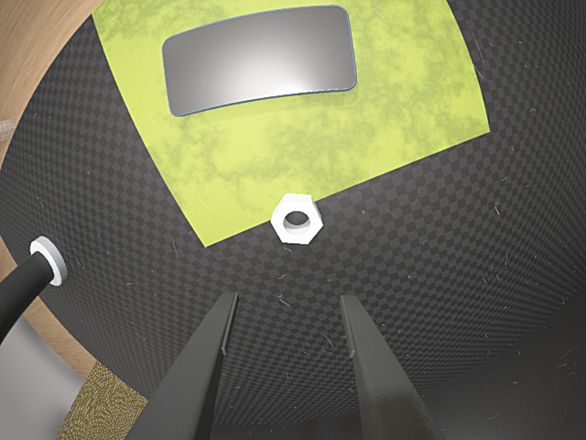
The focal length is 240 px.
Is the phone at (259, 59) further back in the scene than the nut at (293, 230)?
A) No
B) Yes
A)
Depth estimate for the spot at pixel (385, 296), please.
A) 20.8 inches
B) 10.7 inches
B)
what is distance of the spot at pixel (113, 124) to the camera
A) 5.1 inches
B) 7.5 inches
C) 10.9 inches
B)
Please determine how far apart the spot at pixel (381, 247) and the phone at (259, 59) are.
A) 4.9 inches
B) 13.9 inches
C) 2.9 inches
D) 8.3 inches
D)
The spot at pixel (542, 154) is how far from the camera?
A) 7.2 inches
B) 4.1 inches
A)
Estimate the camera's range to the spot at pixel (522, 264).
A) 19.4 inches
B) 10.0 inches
B)
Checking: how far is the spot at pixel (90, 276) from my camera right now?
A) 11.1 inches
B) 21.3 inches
A)
